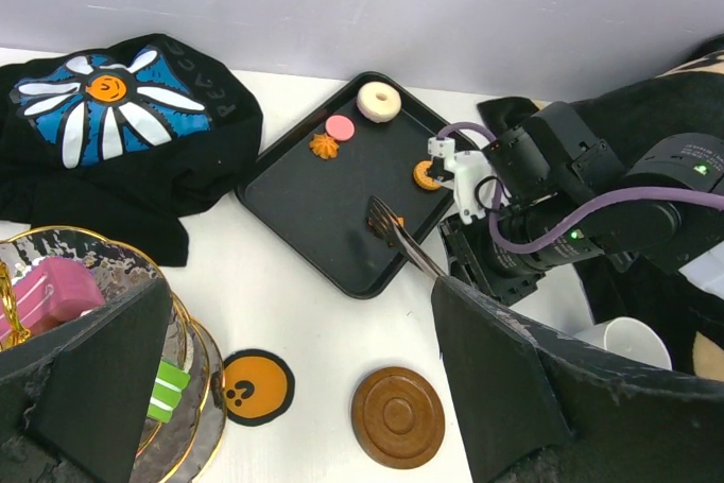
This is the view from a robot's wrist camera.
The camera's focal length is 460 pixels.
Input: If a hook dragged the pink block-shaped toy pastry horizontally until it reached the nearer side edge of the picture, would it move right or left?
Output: left
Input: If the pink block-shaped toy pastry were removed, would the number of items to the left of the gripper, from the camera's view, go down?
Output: yes
